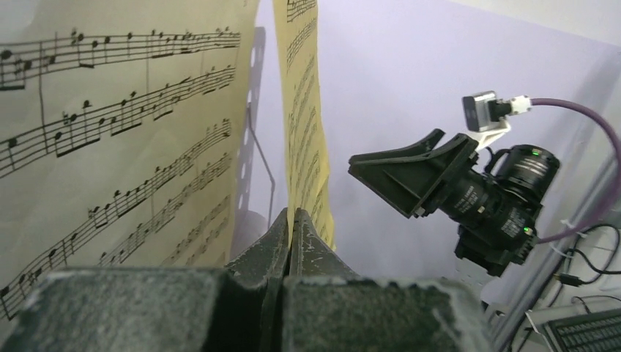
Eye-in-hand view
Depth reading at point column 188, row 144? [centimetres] 14.6 centimetres.
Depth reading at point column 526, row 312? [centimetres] 60.0 centimetres.
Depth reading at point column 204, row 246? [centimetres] 20.0 centimetres.
